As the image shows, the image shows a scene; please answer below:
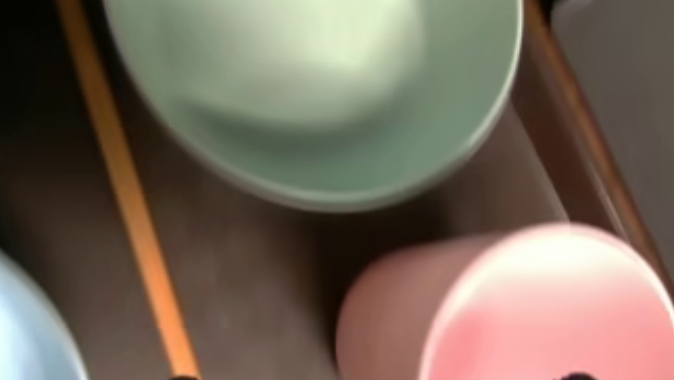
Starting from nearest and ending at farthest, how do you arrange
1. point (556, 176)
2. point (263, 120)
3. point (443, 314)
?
point (443, 314) → point (263, 120) → point (556, 176)

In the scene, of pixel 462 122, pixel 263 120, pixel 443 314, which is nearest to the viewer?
pixel 443 314

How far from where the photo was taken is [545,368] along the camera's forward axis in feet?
0.650

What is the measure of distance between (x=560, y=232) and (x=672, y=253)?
0.135 meters

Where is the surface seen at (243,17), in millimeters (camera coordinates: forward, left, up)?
(217, 30, 55)

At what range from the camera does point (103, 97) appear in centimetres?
20.3

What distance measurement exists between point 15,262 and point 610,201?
0.210m

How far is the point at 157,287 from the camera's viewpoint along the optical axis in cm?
20.6

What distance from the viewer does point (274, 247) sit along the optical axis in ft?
0.723

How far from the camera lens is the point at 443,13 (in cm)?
21.8

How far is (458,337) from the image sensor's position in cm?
22.1

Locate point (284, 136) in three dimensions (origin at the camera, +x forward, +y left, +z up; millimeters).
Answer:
(216, 16, 17)

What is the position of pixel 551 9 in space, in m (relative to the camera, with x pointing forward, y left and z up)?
(0.255, -0.083, 0.070)

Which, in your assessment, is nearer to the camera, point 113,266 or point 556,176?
point 113,266

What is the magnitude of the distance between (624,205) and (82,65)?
0.672 feet

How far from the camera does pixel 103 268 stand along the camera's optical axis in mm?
203

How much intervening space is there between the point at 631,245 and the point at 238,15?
175mm

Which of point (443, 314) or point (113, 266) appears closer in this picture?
point (443, 314)

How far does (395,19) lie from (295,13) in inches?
1.34

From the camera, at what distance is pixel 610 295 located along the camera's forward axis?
17.4cm

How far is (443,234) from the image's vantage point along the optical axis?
241 mm

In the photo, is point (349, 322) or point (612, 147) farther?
point (612, 147)

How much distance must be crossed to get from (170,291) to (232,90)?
0.211 ft
